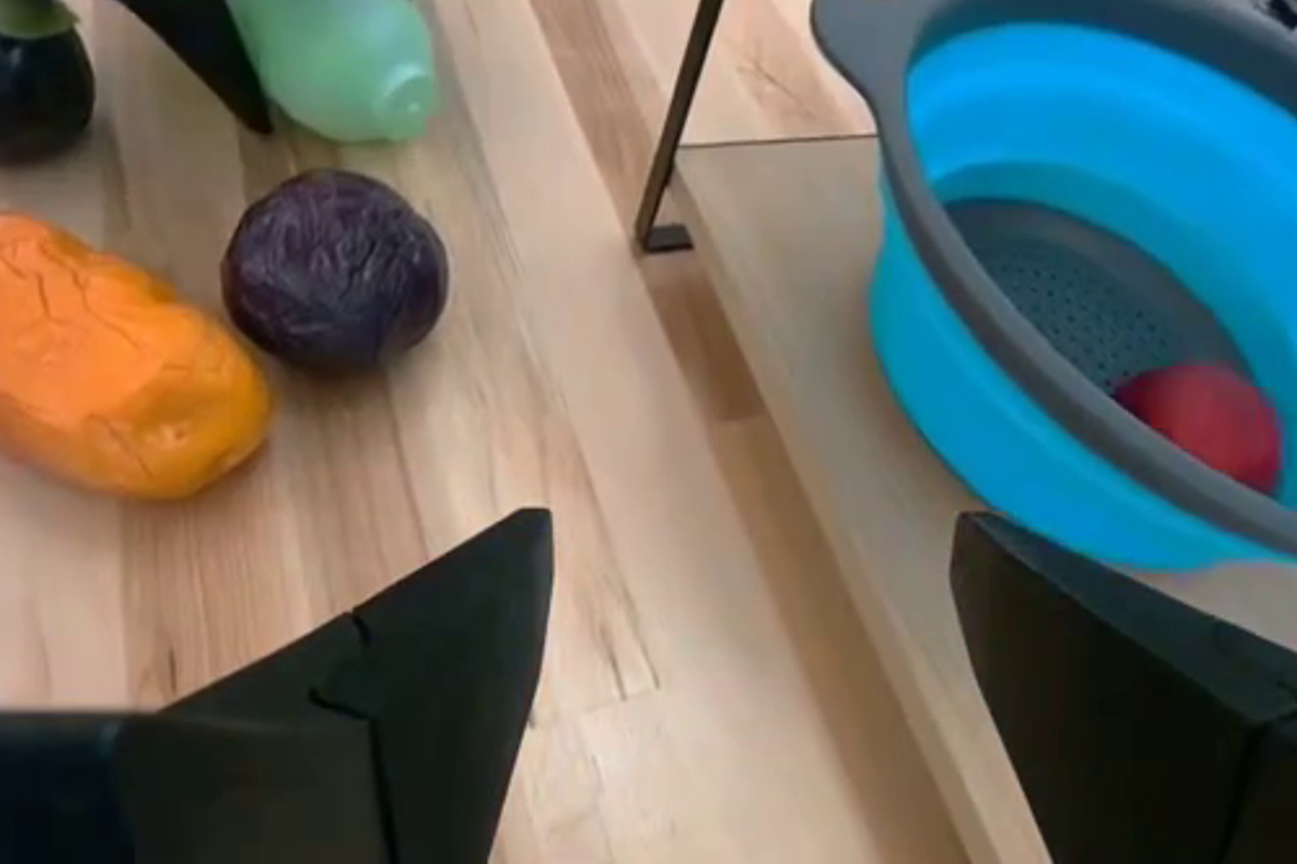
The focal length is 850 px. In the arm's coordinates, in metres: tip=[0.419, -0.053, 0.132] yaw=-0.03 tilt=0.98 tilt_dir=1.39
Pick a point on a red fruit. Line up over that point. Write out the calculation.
Red fruit: at (1197, 400)
Spot straight below the gripper: (593, 769)
Offset right in the picture ≈ 0.144 m
Offset up in the picture ≈ 0.082 m
Picture right, in the arm's axes = (cos(yaw), sin(yaw)) = (cos(-0.03), sin(-0.03)) = (1.000, -0.030)
Picture up, in the arm's axes = (-sin(yaw), cos(yaw)) = (0.030, 1.000)
Move = offset right × picture right + offset up × picture up = 0.144 × (1.000, -0.030) + 0.082 × (0.030, 1.000) = (0.146, 0.078) m
New position = tip + move = (0.419, -0.053) + (0.146, 0.078) = (0.565, 0.025) m
Distance to move = √(0.146² + 0.078²) = 0.166 m
Lined up before the move (within 0.02 m)? 0.166 ≥ 0.02, so no
